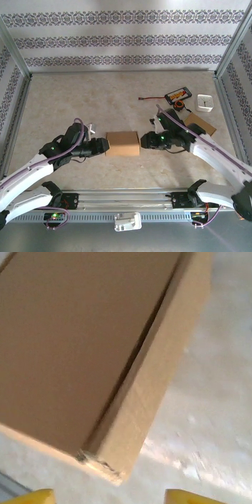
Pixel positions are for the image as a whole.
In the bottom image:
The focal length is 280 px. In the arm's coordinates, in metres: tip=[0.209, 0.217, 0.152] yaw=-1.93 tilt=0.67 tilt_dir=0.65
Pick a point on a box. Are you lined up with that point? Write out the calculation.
Box: at (73, 337)
Going straight down, the gripper lands at: (215, 425)
Error right in the image ≈ -0.054 m
Error up in the image ≈ 0.060 m
Image right, in the arm's axes = (cos(yaw), sin(yaw)) = (cos(-1.93), sin(-1.93)) = (-0.352, -0.936)
Image up, in the arm's axes = (-sin(yaw), cos(yaw)) = (0.936, -0.352)
Move = error right * image right + error up * image up = -0.054 * (-0.352, -0.936) + 0.060 * (0.936, -0.352) = (0.075, 0.029) m
Goal = tip + move = (0.209, 0.217) + (0.075, 0.029) = (0.284, 0.246) m
Length of the move = sqrt(0.075^2 + 0.029^2) = 0.080 m
Lined up (within 0.02 m)? 0.080 >= 0.02, so no
